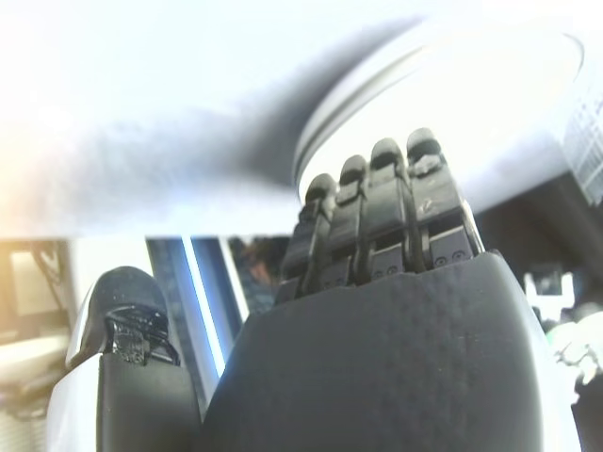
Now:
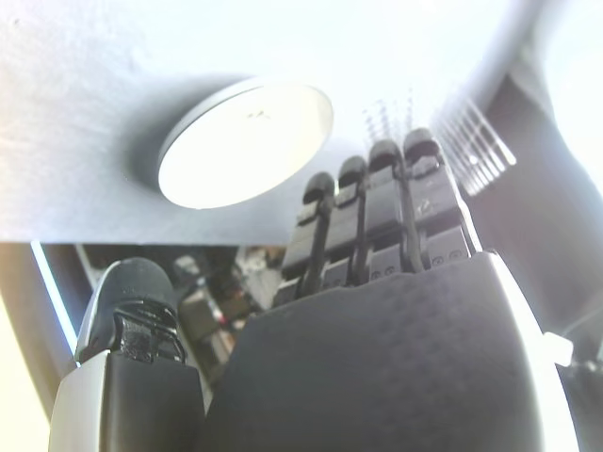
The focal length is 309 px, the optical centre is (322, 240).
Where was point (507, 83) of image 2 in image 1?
out of view
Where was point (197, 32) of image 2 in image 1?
out of view
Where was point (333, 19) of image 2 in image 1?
out of view
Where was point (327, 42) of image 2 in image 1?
out of view
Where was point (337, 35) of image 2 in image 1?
out of view
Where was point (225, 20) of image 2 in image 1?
out of view
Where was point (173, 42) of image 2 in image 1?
out of view
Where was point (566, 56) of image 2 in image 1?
out of view
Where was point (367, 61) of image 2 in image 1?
out of view
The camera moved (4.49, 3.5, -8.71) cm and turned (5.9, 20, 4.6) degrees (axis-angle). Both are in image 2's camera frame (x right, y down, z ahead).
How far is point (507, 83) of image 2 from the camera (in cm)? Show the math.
Match in image 1: out of view, so can't triangulate
Depth ~ 60.2 cm
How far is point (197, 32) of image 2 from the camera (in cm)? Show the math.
Match in image 1: out of view, so can't triangulate
Depth ~ 20.3 cm
